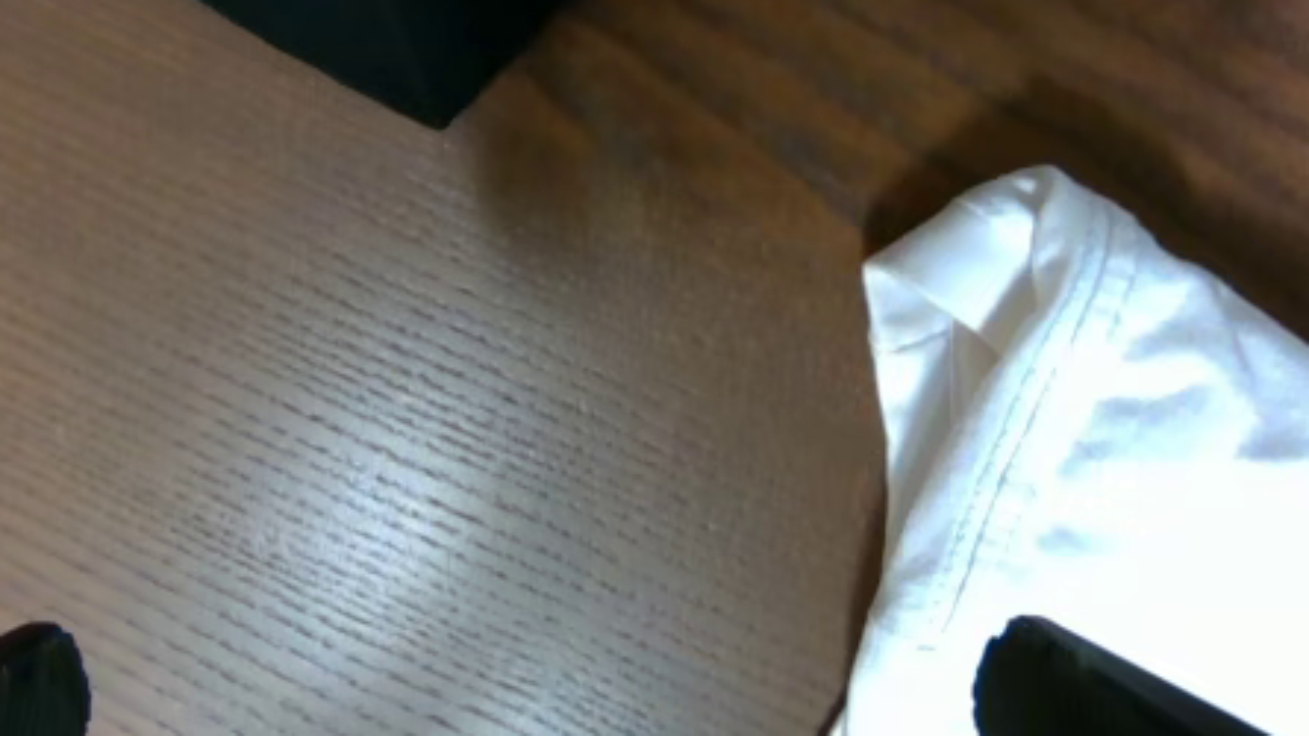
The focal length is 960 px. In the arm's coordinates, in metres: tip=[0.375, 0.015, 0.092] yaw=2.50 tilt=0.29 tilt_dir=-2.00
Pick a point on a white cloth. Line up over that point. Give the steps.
White cloth: pixel (1163, 490)
Where the gripper would land: (560, 413)
Error right in the image ≈ 0.114 m
Error up in the image ≈ -0.009 m
Image right, in the arm's axes = (cos(yaw), sin(yaw)) = (cos(2.50), sin(2.50)) = (-0.801, 0.598)
Image up, in the arm's axes = (-sin(yaw), cos(yaw)) = (-0.598, -0.801)
Move = error right × image right + error up × image up = 0.114 × (-0.801, 0.598) + (-0.009) × (-0.598, -0.801) = (-0.086, 0.075) m
Target = tip + move = (0.375, 0.015) + (-0.086, 0.075) = (0.289, 0.090) m
Distance to move = √((-0.086)² + 0.075²) = 0.114 m
Already lined up (within 0.02 m)? 0.114 ≥ 0.02, so no
